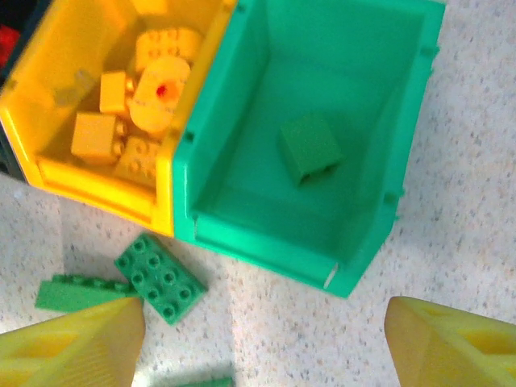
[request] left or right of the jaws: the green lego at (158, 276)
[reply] Left
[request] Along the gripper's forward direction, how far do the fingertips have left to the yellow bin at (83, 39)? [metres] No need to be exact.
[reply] 0.18m
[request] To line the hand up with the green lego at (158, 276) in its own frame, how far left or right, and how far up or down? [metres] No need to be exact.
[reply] Left 0.07m, down 0.08m
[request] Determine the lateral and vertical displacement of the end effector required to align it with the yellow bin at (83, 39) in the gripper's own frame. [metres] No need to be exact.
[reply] Left 0.13m, up 0.07m
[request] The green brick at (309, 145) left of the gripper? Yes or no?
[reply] No
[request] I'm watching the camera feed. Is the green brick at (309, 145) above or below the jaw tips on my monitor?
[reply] Above
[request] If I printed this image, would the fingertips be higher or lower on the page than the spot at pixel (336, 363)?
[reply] Higher
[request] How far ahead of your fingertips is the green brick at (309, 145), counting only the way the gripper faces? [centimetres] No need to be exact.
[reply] 14cm
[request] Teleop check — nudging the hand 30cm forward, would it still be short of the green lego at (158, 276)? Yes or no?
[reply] No
